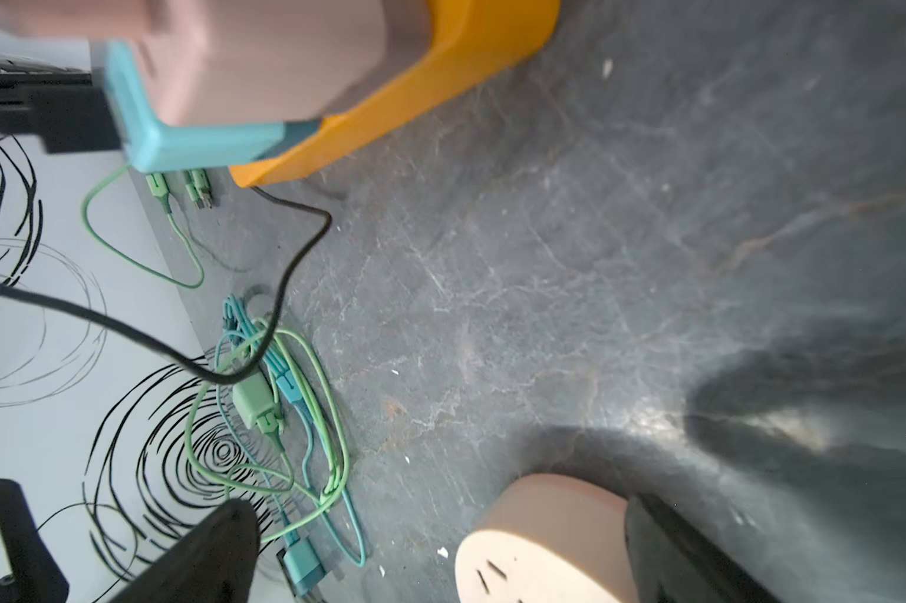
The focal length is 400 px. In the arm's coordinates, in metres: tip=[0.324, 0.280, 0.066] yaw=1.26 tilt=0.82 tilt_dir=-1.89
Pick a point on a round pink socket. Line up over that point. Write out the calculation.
Round pink socket: at (548, 564)
Spot straight below the gripper: (558, 400)
Offset right in the picture ~ 0.019 m (measured parallel to the ground, though from here the point appears left of the landing spot)
Offset up in the picture ~ -0.026 m
Picture right, in the arm's axes = (cos(yaw), sin(yaw)) = (cos(1.26), sin(1.26)) = (0.306, 0.952)
Picture up, in the arm's axes = (-sin(yaw), cos(yaw)) = (-0.952, 0.306)
Move = offset right * picture right + offset up * picture up = 0.019 * (0.306, 0.952) + (-0.026) * (-0.952, 0.306) = (0.031, 0.010) m
Goal = tip + move = (0.324, 0.280) + (0.031, 0.010) = (0.355, 0.290) m
Distance to move = sqrt(0.031**2 + 0.010**2) = 0.033 m
Lined up before the move (within 0.02 m)? 0.033 >= 0.02, so no
